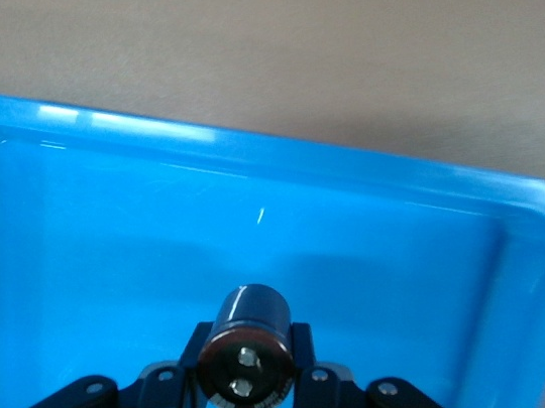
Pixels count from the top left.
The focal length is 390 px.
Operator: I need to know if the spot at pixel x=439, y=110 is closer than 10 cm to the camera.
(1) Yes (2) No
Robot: 2
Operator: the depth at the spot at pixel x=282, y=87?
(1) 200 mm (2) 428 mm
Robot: 1
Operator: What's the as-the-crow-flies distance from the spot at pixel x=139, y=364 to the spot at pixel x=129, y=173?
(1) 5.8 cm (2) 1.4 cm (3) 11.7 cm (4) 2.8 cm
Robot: 3
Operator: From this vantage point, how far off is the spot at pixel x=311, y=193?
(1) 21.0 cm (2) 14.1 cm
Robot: 1
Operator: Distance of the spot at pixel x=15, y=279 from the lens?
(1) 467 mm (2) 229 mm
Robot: 2
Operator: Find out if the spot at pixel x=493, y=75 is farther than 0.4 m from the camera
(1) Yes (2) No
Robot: 2
